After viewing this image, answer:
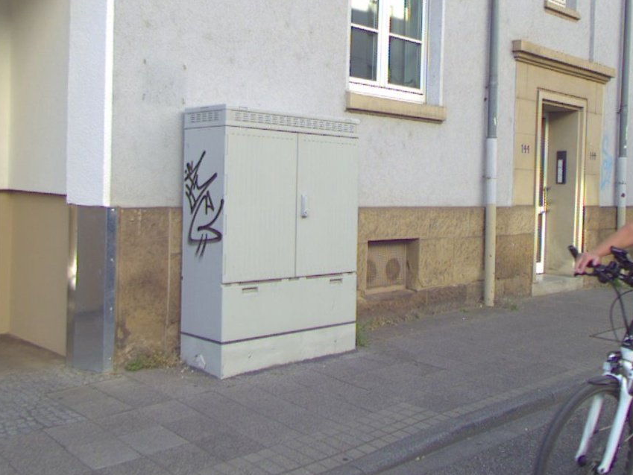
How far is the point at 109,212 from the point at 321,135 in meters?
1.71

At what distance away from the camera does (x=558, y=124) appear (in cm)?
1031

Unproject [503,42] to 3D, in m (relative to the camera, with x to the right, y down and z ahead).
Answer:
(2.17, -2.18, 8.54)

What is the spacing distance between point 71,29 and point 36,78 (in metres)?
0.77

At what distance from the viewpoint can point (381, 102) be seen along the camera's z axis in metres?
6.94

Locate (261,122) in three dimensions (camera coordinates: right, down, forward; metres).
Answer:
(-0.39, -0.79, 5.25)

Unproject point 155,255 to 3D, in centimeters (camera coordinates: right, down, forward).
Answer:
(-116, 12, 533)

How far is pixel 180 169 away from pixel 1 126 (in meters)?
1.80

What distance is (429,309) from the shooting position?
7719 millimetres

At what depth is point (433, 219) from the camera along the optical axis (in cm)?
769

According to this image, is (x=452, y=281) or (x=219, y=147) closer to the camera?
(x=219, y=147)

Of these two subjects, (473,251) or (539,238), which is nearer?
(473,251)

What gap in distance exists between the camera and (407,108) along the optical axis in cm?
726

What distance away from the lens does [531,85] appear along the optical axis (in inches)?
355

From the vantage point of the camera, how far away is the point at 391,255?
7.53m

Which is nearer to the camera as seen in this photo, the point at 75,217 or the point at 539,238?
the point at 75,217

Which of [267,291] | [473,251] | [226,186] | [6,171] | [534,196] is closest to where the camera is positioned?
[226,186]

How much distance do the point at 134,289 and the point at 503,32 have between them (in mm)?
5447

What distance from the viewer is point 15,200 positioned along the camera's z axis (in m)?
6.25

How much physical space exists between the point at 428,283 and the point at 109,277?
12.2ft

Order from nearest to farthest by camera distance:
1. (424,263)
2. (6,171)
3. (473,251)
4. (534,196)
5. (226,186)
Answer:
(226,186) < (6,171) < (424,263) < (473,251) < (534,196)

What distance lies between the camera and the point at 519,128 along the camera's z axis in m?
8.84

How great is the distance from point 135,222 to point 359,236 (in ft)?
7.92
